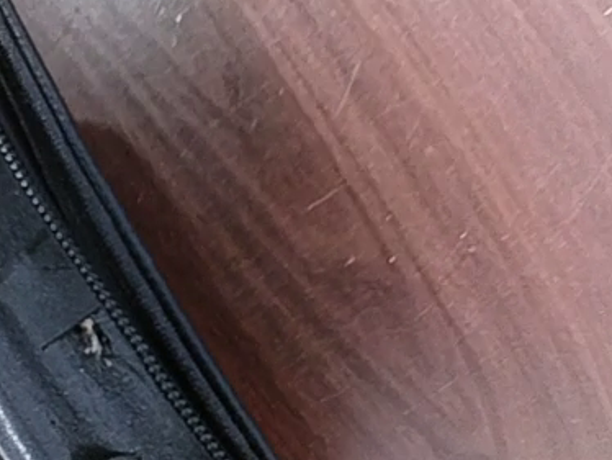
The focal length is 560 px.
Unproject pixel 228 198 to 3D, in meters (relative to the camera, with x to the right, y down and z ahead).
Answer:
(-0.023, -0.009, 0.162)

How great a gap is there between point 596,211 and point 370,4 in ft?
0.330

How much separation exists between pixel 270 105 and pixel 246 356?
0.247ft

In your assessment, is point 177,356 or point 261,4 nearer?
point 177,356

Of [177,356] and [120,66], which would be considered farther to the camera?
[120,66]

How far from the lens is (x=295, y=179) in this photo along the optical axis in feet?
0.536

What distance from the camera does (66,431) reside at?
0.505 ft

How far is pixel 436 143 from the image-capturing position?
166 millimetres

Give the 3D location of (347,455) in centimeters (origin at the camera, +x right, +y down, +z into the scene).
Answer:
(1.4, 7.2, 16.7)

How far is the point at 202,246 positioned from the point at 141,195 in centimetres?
2.4

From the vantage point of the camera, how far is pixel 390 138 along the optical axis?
165mm

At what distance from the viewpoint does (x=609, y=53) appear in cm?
17.0

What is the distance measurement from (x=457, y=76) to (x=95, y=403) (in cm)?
14.9

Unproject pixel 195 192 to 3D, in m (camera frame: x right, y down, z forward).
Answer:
(-0.032, -0.011, 0.161)

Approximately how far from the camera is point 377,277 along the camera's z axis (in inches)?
6.53

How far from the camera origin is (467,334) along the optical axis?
16.8cm

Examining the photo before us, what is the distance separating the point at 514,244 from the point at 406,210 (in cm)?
3.8

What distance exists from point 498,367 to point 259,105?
11.1 centimetres

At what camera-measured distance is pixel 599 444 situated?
0.569 feet

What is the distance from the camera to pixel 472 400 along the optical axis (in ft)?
0.555
